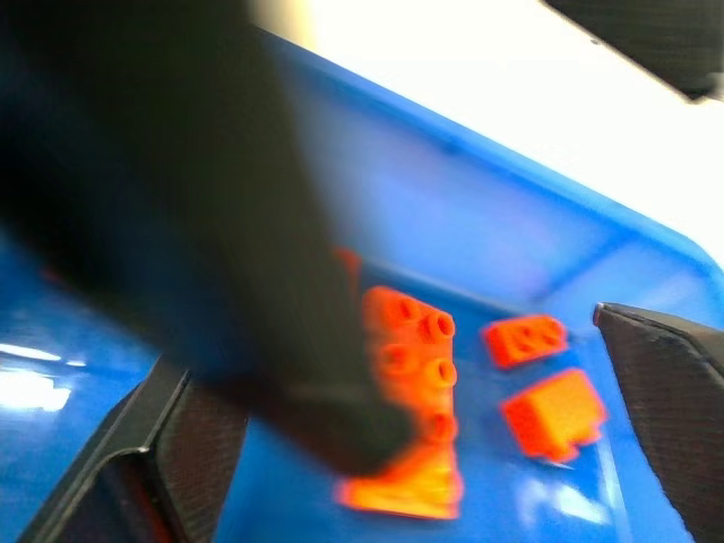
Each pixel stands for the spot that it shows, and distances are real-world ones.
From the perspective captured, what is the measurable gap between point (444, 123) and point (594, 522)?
0.149 metres

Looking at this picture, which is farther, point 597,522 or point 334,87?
point 597,522

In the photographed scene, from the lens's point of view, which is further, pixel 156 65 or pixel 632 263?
pixel 632 263

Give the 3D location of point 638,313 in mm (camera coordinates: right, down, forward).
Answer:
(53, 8, 84)

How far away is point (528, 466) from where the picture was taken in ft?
0.525

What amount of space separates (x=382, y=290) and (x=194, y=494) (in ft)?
0.364

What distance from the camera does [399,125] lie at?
0.426 feet

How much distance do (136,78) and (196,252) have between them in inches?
0.63

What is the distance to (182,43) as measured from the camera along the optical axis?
3.8cm

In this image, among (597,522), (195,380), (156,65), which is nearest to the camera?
(156,65)

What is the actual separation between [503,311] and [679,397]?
4.97 inches

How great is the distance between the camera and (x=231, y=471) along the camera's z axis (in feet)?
0.251

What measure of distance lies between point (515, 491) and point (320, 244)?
14.3 cm

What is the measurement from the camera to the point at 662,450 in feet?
0.243

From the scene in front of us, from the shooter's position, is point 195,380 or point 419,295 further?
point 419,295

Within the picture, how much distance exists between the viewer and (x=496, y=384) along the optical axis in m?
0.172

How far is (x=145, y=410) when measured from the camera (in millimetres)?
62

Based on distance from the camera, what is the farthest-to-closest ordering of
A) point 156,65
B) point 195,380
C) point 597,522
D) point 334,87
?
point 597,522 → point 334,87 → point 195,380 → point 156,65

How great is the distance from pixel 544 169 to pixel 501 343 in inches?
2.72

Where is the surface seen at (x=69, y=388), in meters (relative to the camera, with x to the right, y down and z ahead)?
(-0.074, 0.030, 0.112)

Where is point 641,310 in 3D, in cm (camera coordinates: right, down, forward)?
(5.5, 0.8, 8.6)

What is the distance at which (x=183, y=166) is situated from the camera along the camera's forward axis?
0.132ft

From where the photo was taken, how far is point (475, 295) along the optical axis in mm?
192
